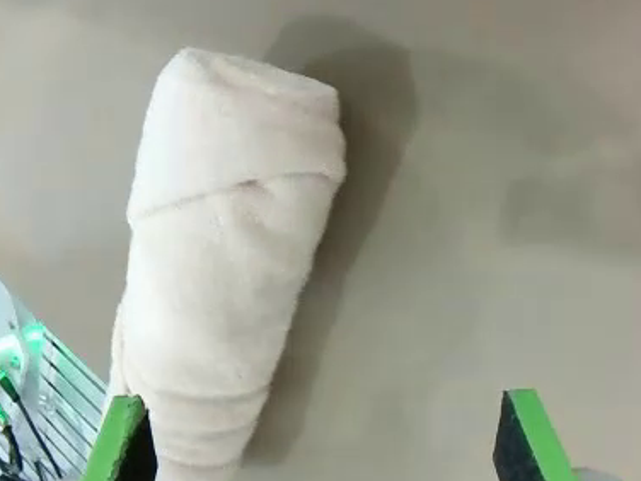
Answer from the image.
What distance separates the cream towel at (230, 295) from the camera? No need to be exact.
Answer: About 0.23 m.
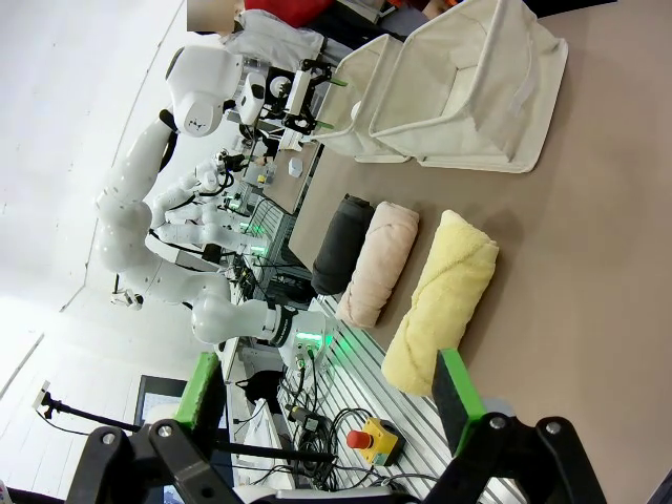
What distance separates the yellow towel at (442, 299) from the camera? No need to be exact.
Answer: About 0.43 m.
